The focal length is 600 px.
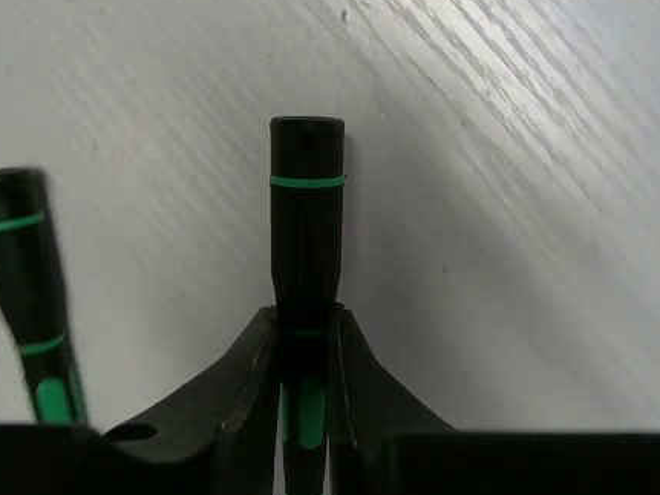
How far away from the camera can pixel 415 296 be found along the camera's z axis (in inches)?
6.23

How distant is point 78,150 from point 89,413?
0.256 feet

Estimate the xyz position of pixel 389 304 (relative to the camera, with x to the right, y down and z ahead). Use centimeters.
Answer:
(1.6, 1.5, 16.0)

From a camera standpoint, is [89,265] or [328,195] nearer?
[328,195]

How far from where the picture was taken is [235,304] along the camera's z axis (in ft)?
0.542

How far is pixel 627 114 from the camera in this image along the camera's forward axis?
0.141m

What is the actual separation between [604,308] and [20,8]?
16.9cm

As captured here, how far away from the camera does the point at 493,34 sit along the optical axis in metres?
0.141

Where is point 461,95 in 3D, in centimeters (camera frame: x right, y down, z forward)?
(3.2, -3.7, 14.5)

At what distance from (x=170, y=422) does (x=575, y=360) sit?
0.116 meters

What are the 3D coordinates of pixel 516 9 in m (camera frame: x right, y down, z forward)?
(0.043, -0.055, 0.139)

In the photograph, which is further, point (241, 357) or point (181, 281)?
point (181, 281)

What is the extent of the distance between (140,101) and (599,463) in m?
0.148

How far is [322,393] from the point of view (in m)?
0.143

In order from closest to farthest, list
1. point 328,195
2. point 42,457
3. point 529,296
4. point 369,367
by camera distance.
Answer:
point 42,457, point 369,367, point 328,195, point 529,296

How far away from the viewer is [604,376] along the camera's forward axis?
15.6 cm

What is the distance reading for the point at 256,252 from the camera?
0.161m

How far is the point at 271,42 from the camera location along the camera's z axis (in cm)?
14.8

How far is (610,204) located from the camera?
0.147 m

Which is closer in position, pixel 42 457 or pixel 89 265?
pixel 42 457

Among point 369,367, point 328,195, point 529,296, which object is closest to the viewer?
point 369,367

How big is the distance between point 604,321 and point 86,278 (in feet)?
0.462
